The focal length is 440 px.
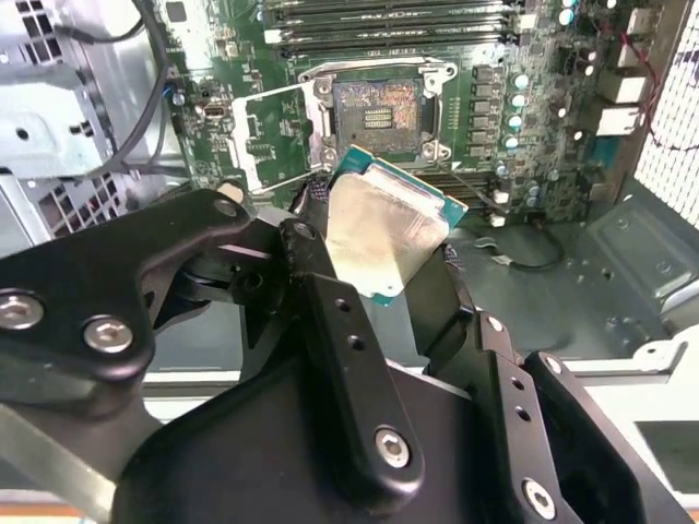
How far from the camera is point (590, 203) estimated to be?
0.328 m

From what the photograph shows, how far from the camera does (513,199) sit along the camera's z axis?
330 mm

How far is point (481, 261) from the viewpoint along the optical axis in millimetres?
317

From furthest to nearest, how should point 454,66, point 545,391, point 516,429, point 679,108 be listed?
point 454,66 → point 679,108 → point 545,391 → point 516,429

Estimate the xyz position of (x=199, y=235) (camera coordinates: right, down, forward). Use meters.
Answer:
(-0.031, -0.005, 0.091)

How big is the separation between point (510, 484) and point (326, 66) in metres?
0.267

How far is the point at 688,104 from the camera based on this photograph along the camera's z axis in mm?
229

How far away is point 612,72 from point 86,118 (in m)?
0.303

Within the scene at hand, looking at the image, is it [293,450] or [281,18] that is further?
[281,18]

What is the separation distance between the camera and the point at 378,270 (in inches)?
6.12

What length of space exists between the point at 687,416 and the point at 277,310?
0.870ft

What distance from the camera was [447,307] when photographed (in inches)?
5.10

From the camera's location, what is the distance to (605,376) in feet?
0.736

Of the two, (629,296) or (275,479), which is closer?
(275,479)

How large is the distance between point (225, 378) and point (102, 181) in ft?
0.629

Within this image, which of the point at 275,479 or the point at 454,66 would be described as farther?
the point at 454,66

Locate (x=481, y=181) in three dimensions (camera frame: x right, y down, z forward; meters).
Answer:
(0.099, -0.058, 0.319)

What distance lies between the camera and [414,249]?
5.89 inches

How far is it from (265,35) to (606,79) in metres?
0.212

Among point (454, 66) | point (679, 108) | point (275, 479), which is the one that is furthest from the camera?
point (454, 66)

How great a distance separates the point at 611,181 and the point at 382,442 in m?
0.307

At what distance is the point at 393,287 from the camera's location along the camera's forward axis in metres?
0.161

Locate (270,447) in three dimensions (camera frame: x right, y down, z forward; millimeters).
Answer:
(-11, 26, 61)
